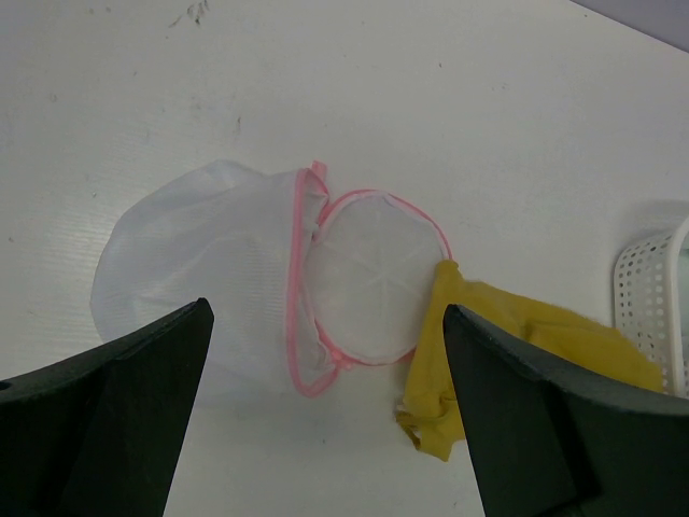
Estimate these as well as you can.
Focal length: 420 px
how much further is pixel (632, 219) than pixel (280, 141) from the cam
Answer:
about 12.9 cm
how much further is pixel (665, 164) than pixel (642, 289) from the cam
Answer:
about 7.3 cm
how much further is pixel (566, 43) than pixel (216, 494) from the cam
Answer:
about 16.9 cm
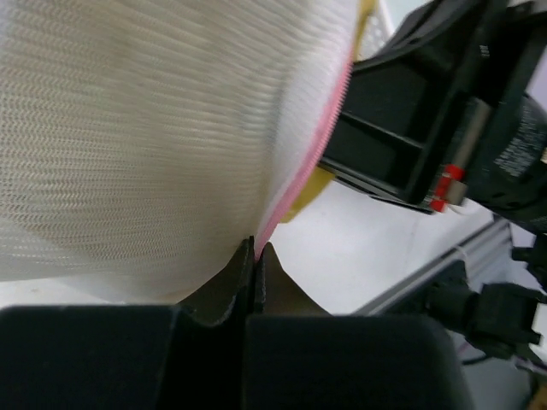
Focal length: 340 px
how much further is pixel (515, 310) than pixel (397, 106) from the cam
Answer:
about 24.6 cm
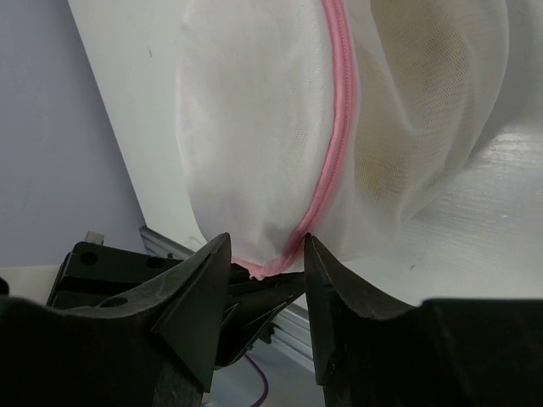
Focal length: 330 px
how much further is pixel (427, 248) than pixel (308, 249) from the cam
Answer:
about 11.8 cm
